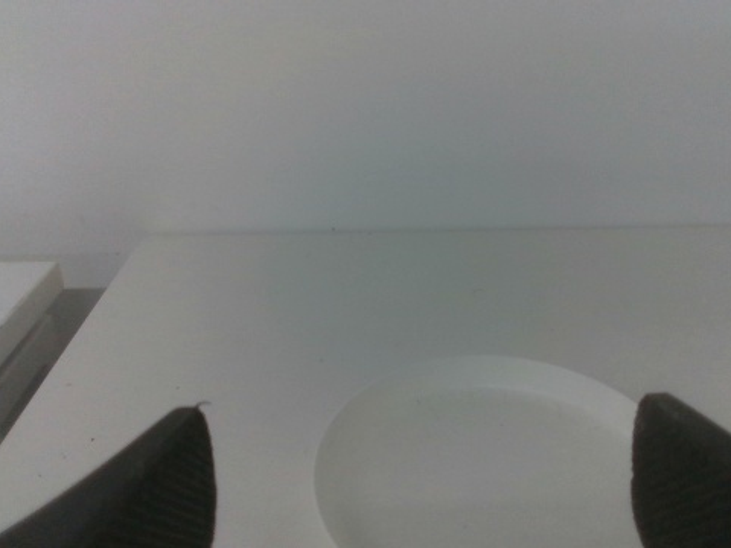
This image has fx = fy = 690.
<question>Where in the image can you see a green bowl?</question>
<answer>green bowl not visible</answer>
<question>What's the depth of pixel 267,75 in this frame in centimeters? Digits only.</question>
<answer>58.5</answer>
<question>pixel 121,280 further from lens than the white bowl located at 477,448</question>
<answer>yep</answer>
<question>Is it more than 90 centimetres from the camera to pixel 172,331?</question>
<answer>nope</answer>
